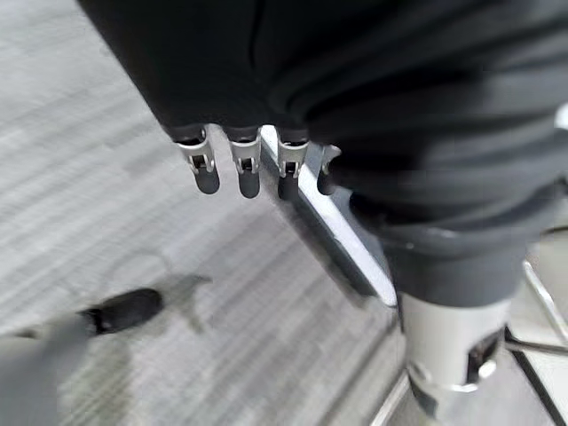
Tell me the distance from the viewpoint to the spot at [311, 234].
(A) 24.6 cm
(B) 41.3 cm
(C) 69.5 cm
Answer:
(C) 69.5 cm
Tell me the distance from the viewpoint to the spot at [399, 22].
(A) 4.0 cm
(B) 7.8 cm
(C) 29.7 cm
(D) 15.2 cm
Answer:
(A) 4.0 cm
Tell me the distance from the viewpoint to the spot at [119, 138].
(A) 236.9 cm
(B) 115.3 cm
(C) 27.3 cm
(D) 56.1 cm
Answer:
(D) 56.1 cm
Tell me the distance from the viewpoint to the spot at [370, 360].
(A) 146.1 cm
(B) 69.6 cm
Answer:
(B) 69.6 cm
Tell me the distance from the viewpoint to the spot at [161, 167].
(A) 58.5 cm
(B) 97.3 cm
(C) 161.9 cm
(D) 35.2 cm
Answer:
(A) 58.5 cm
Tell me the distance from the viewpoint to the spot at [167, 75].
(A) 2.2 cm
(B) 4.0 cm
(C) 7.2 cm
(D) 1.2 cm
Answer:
(C) 7.2 cm
